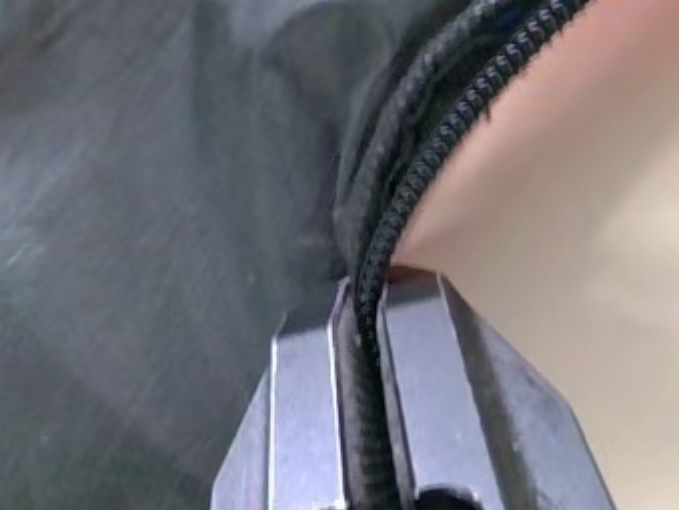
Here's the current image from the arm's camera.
**Question:** Point 141,503: more than 0.2 m from the lens or not?
1. Yes
2. No
**Answer:** 2

**Question:** Point 33,201: more than 0.18 m from the lens or not?
1. Yes
2. No
**Answer:** 2

**Question:** Point 125,23: more than 0.3 m from the lens or not?
1. Yes
2. No
**Answer:** 2

